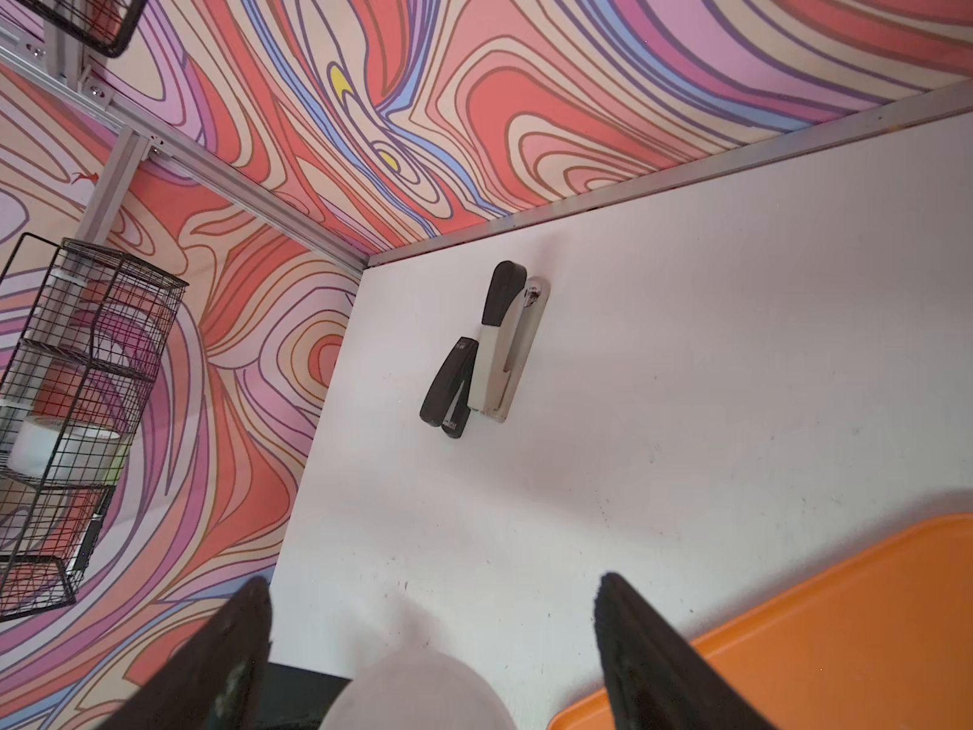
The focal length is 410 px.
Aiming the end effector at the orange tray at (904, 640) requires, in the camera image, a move down.
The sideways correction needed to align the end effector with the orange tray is 23.5 centimetres to the right.
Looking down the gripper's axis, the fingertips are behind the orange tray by 6.6 centimetres.
